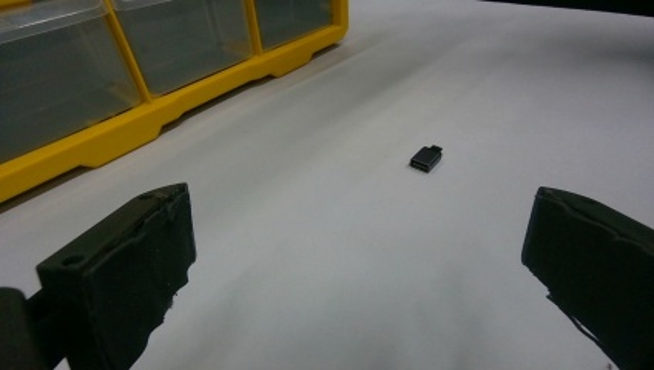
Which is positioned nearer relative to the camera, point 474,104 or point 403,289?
point 403,289

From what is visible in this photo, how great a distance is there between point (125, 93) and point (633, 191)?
0.352 meters

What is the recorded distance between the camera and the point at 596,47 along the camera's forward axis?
0.371 meters

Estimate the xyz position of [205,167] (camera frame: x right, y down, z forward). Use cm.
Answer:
(-8.8, -1.3, 24.2)

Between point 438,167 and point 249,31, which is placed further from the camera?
point 249,31

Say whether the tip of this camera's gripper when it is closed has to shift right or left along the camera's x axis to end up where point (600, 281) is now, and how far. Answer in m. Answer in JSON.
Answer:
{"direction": "right", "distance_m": 0.046}

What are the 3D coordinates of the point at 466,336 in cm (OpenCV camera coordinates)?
(5.9, 6.4, 14.2)

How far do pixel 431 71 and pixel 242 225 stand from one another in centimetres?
25.9

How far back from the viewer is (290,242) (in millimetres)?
185

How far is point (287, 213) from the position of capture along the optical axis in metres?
0.203

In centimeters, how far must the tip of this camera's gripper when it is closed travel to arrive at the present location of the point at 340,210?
8.9

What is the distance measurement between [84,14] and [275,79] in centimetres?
17.2

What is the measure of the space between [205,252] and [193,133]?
132 millimetres

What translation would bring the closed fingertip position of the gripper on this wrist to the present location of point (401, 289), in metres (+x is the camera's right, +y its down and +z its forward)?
(0.026, 0.042, 0.047)

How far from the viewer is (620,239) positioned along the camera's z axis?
2.47 inches

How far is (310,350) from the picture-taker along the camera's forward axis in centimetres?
14.1

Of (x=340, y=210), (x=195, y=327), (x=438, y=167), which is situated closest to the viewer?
(x=195, y=327)

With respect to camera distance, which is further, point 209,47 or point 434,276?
point 209,47

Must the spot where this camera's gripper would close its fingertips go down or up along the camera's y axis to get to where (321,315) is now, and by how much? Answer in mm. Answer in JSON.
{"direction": "down", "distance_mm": 52}

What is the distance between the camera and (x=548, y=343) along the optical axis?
0.451ft

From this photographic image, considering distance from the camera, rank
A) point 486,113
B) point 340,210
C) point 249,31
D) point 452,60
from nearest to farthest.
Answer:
point 340,210, point 486,113, point 249,31, point 452,60

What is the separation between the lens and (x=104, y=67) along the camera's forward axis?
23.9 centimetres

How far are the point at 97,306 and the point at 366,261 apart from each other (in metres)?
0.131

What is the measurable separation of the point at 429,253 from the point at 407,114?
0.145 metres

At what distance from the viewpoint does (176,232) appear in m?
0.083

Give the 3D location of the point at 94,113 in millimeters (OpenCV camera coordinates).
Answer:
(-172, -53, 245)

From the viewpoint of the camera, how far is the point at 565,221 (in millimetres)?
74
